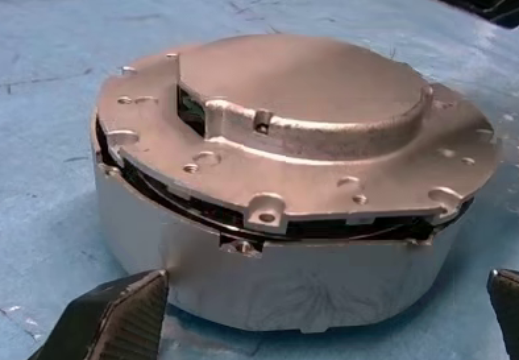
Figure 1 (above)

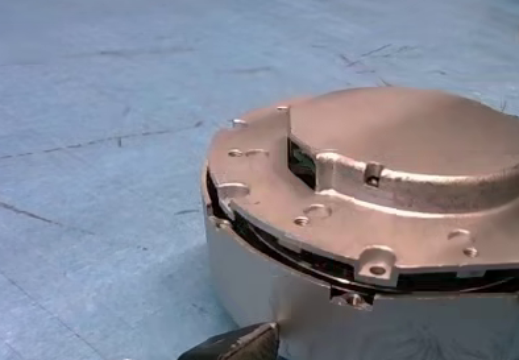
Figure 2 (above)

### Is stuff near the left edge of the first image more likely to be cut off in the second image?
No

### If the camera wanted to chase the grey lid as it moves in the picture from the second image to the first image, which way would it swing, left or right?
Left

